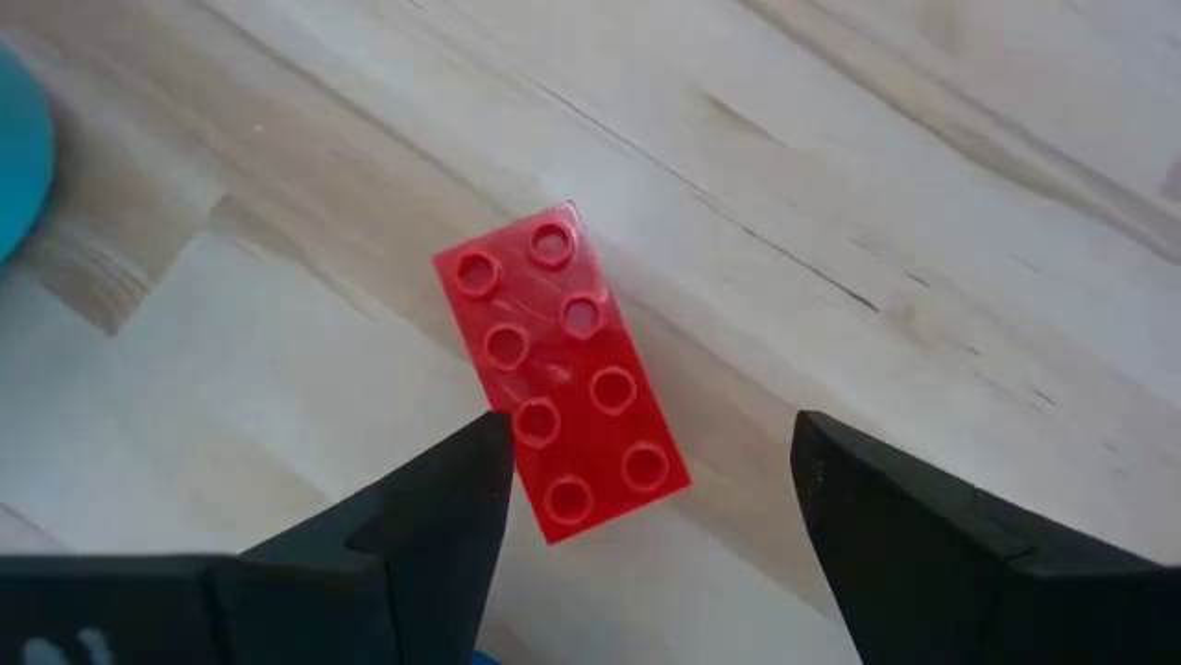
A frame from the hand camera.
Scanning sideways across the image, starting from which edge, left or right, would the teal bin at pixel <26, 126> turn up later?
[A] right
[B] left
A
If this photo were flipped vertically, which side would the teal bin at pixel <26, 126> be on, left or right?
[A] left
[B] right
A
